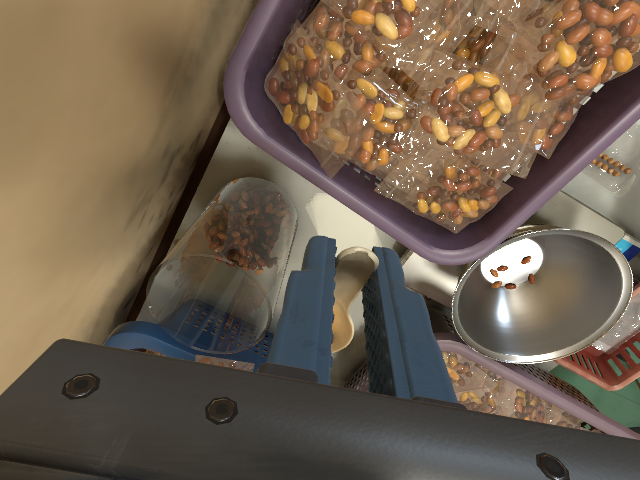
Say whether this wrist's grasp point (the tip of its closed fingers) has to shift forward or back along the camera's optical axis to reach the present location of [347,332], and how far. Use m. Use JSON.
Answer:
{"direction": "forward", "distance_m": 0.090}

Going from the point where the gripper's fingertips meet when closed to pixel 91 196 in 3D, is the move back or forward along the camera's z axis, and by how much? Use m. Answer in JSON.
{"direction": "forward", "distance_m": 0.074}

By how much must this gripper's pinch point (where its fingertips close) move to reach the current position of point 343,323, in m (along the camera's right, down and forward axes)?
(0.003, 0.044, 0.090)

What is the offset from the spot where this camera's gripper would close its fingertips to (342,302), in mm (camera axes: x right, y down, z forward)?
(0, 22, 42)

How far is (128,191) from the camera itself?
0.936ft

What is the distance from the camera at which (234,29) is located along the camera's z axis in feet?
1.054

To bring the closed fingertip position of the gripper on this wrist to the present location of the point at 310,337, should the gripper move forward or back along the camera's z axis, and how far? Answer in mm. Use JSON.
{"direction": "back", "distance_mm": 60}

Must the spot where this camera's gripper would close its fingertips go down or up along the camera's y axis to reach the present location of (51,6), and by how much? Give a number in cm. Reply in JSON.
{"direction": "up", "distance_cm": 8.3}

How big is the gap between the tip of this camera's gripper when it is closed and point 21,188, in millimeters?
138

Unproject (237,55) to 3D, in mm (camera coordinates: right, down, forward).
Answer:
(-55, -123, 254)

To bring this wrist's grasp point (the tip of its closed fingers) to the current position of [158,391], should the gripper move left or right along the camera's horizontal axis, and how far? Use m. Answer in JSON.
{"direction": "left", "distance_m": 0.036}

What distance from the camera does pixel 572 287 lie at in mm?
380

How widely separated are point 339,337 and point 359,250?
14.8 centimetres

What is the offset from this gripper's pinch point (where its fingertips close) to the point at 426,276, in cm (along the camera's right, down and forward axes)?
(10.5, 3.1, 26.5)

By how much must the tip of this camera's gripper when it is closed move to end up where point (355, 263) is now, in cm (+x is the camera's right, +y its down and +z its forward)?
(0.1, -0.1, -1.8)

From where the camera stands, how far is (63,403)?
2.08 inches

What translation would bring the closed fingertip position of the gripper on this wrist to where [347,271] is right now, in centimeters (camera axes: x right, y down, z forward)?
(-0.1, 0.2, -0.9)

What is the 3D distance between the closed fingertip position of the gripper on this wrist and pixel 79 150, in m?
0.142
